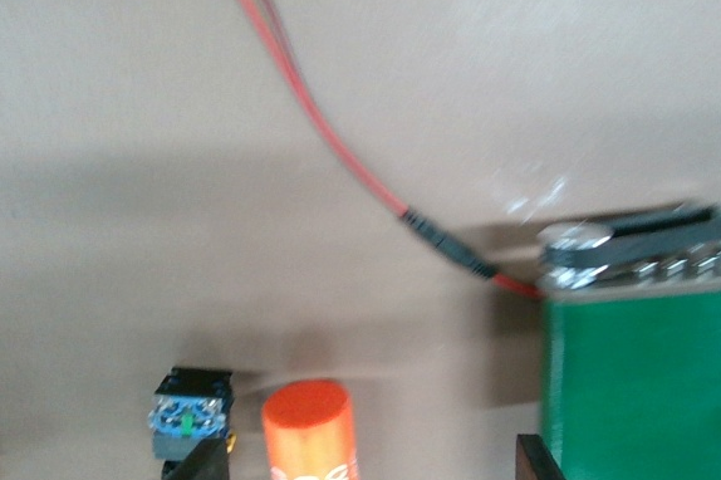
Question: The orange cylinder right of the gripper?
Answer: Nope.

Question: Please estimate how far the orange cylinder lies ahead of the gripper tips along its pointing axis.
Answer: 8.0 cm.

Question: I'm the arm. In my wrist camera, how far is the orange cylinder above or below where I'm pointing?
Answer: Down: 4.9 cm.

